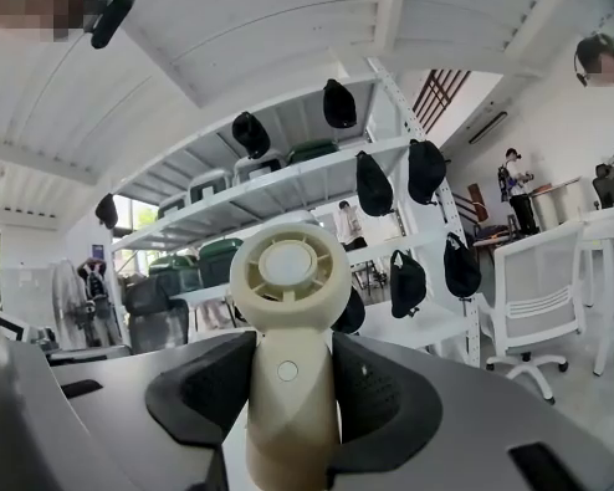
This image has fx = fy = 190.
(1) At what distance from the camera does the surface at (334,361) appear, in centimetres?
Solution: 8.7 cm
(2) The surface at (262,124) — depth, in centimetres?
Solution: 93.7 cm
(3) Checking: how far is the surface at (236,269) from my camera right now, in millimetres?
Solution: 103 mm
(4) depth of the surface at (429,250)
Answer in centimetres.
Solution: 105.9 cm
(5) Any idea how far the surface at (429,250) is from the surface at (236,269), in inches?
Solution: 49.0 in
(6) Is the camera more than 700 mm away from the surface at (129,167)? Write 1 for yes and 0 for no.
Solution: 1
